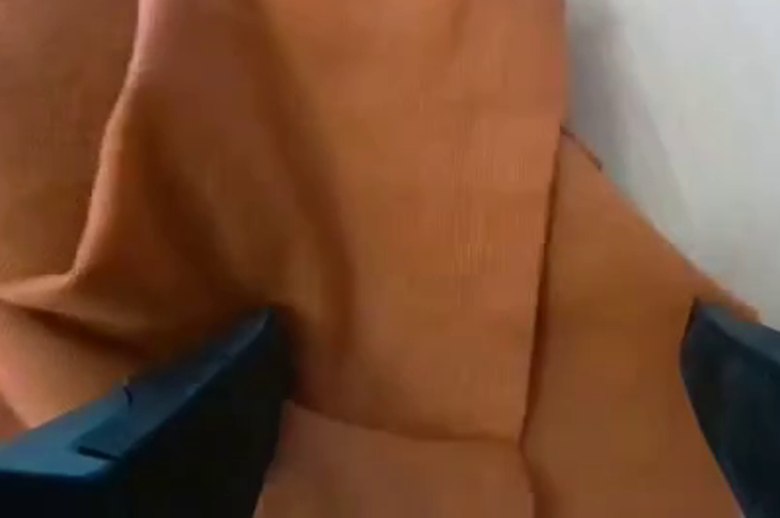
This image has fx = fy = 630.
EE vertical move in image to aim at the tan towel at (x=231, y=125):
up
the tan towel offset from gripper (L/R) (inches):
left by 1.6
